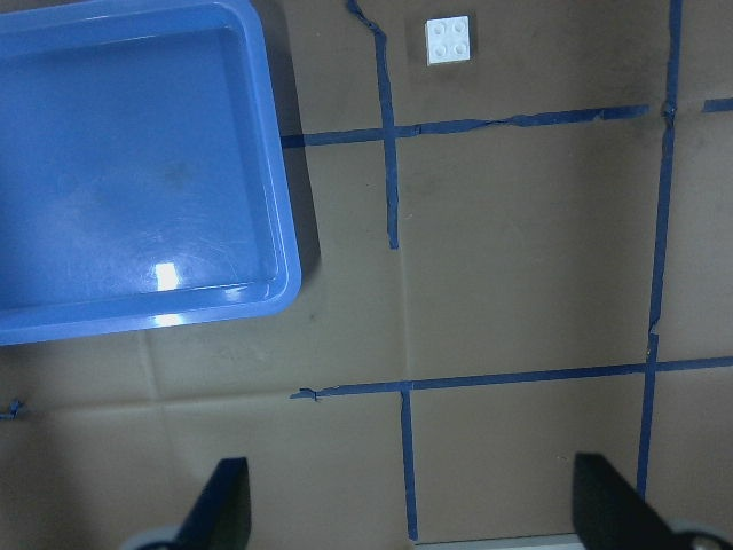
The lateral correction needed for the shallow blue plastic tray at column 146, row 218 is to the left.
Relative to where the jaws point in the wrist view, the shallow blue plastic tray is 3.1 inches up.
From the viewpoint of this photo, the shallow blue plastic tray is 18.5 inches away.
